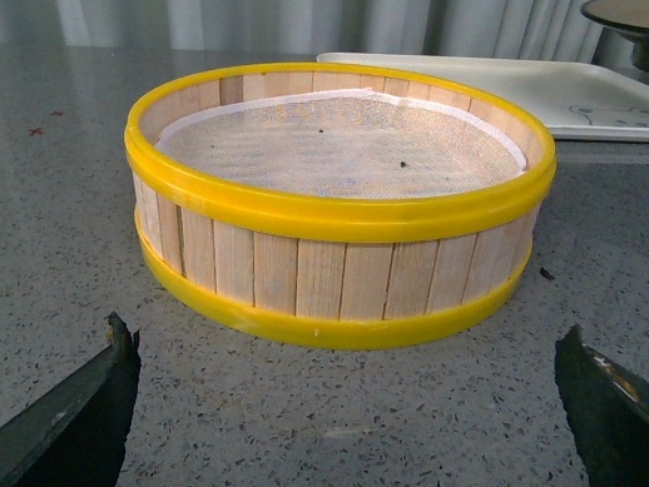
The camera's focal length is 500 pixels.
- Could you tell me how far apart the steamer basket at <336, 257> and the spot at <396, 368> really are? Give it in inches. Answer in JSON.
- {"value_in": 2.1}
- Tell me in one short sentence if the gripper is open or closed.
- The gripper is open, with its two fingers wide apart.
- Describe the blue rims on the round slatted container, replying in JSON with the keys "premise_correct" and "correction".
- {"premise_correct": false, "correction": "The rims on the round slatted container are yellow, not blue."}
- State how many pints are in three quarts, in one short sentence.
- There are six pints in three quarts.
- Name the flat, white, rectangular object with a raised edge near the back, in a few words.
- a white tray
